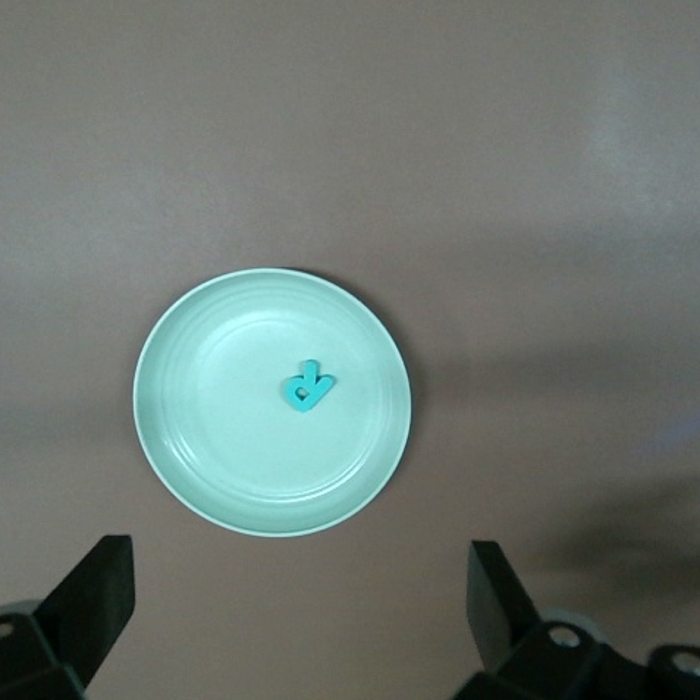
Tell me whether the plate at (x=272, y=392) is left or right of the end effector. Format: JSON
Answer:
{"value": "left"}
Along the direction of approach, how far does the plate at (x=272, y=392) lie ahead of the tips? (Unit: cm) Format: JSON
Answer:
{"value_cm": 26.3}
